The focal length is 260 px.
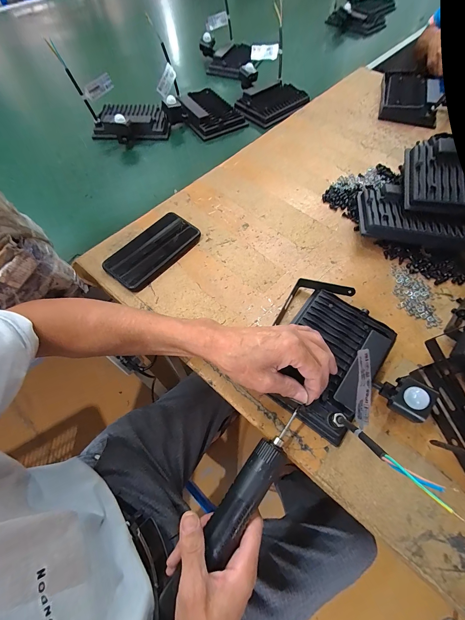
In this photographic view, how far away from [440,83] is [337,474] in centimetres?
100.9

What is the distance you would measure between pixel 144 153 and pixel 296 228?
42.7 centimetres

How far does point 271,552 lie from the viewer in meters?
0.409

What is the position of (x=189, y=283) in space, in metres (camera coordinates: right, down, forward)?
(-0.068, -0.038, 0.417)

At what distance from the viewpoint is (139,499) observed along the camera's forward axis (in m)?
0.368

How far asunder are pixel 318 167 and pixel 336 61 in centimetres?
76.4

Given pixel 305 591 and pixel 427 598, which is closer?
pixel 305 591

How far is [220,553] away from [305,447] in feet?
0.458

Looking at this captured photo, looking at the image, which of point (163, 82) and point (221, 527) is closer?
point (221, 527)

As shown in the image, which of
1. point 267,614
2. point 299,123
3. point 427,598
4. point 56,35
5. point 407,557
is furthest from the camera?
point 56,35

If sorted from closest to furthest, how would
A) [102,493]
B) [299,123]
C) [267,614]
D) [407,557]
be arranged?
[407,557], [102,493], [267,614], [299,123]

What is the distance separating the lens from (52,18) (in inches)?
51.84

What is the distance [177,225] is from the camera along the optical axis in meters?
0.469

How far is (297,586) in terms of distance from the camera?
1.254 ft

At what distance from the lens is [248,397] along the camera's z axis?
32.3cm

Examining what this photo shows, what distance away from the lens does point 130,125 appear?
0.658 m

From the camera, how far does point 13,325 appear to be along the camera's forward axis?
268 mm

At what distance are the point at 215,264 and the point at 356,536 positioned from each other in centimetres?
54.4

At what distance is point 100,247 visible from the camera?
1.491 ft

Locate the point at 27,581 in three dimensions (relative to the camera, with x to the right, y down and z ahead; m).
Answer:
(-0.157, 0.209, 0.179)

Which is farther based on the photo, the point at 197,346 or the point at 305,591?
the point at 305,591

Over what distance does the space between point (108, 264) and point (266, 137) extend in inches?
18.60

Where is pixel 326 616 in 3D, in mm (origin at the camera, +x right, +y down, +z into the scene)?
(303, 991, 755)
